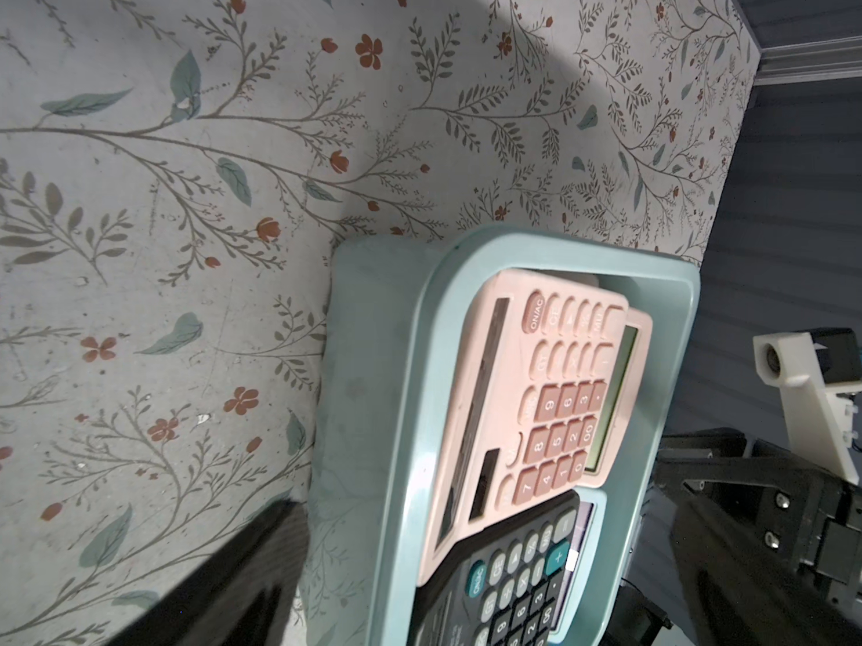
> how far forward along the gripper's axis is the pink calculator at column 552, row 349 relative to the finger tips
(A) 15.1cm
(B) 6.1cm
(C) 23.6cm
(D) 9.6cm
(D) 9.6cm
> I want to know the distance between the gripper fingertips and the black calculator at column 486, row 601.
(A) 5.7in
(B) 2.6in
(A) 5.7in
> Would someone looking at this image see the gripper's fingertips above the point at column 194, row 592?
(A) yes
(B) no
(A) yes
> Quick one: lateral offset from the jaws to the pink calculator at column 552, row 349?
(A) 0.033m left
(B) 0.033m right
(B) 0.033m right
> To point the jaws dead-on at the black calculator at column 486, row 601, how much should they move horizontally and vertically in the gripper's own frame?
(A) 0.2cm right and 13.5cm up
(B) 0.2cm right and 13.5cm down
(B) 0.2cm right and 13.5cm down
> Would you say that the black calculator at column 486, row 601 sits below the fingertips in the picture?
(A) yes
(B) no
(A) yes
